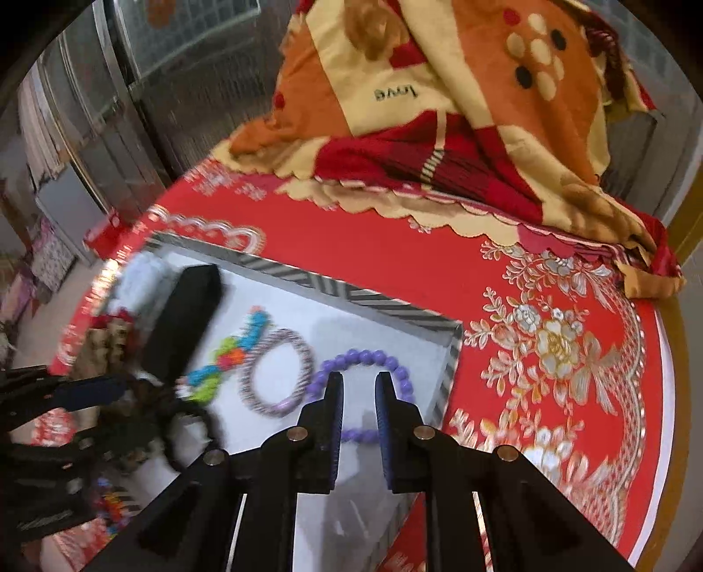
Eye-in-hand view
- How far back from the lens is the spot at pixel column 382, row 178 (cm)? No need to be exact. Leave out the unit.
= 28
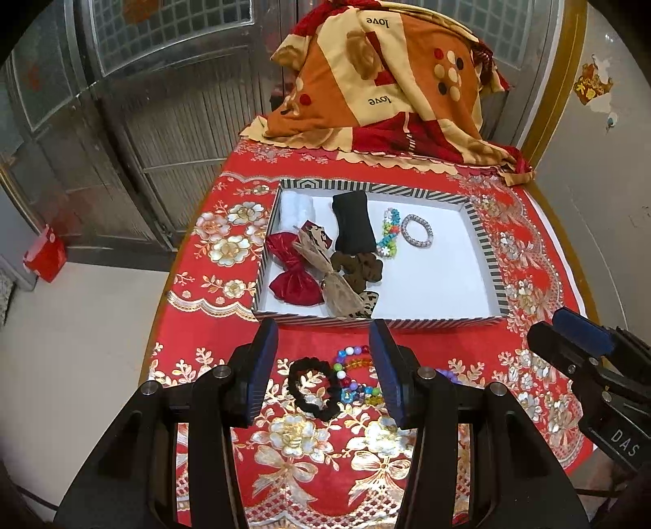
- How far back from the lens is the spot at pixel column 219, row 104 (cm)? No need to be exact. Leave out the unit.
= 66
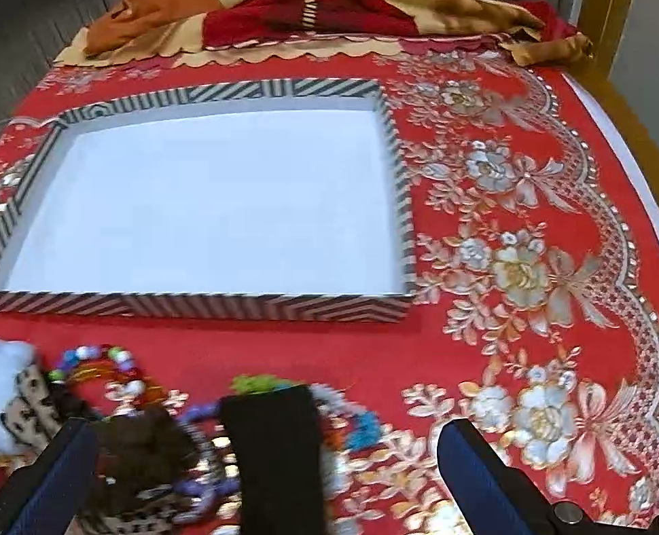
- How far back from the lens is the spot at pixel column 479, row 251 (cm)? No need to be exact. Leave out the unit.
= 30
